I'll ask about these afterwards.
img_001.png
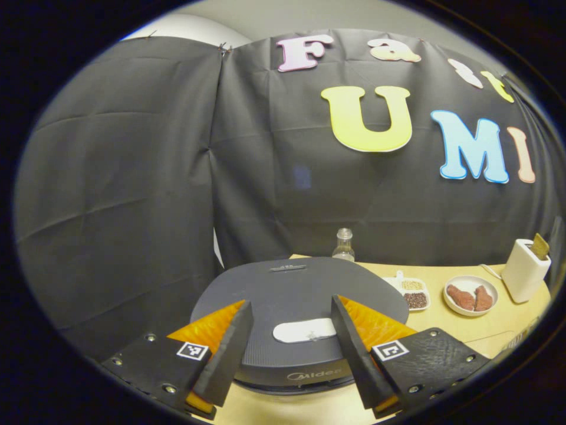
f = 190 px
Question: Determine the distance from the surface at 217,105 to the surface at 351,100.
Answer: 0.665 m

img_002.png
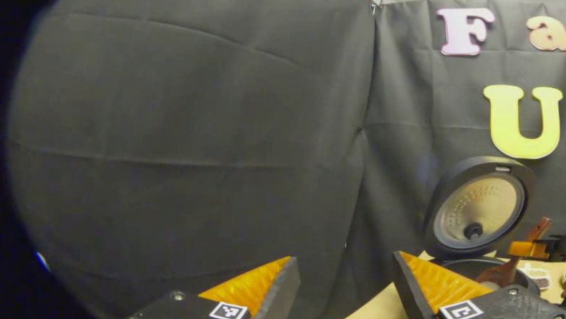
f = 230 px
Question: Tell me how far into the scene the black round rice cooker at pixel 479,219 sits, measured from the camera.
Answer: 0.357 m

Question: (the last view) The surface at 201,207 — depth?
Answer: 0.617 m

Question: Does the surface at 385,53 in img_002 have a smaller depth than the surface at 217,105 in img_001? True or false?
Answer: false

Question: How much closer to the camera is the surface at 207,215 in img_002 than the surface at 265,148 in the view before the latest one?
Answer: 0.110 m

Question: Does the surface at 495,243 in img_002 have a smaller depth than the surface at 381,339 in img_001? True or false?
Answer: false

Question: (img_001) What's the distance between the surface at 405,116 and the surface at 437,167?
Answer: 0.243 m

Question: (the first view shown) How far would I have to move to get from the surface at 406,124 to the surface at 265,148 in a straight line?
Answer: 0.566 m

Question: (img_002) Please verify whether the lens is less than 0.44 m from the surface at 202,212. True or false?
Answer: false

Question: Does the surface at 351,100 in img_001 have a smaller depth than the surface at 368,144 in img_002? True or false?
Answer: true

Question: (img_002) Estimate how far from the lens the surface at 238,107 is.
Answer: 0.663 m

